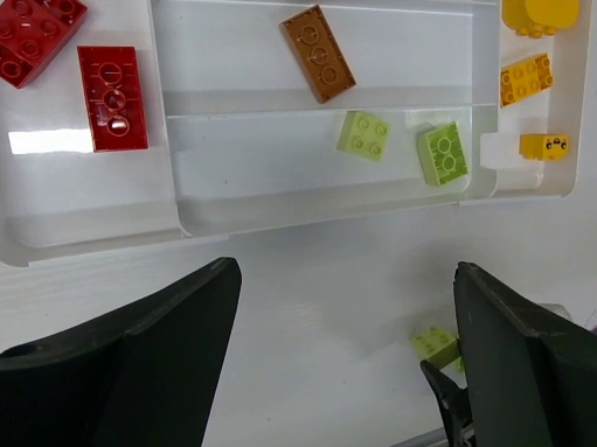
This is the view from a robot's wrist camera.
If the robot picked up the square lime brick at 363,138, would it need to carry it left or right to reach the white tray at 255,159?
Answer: Left.
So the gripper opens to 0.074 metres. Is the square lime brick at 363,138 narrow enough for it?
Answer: Yes.
